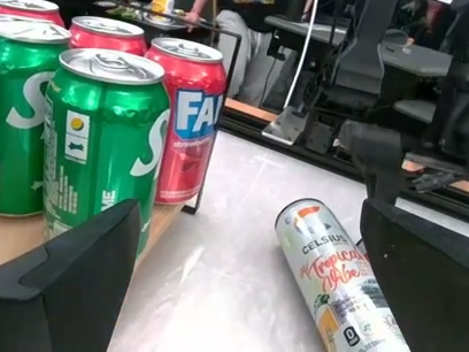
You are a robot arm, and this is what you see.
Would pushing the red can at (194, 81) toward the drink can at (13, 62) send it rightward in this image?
No.
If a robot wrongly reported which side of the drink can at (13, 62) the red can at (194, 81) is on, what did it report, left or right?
Left.
